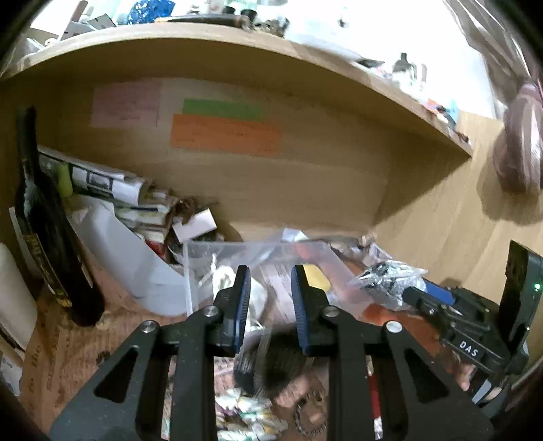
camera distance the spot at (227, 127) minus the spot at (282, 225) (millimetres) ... -132
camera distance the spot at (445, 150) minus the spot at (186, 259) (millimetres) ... 59
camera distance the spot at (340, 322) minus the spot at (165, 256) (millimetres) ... -248
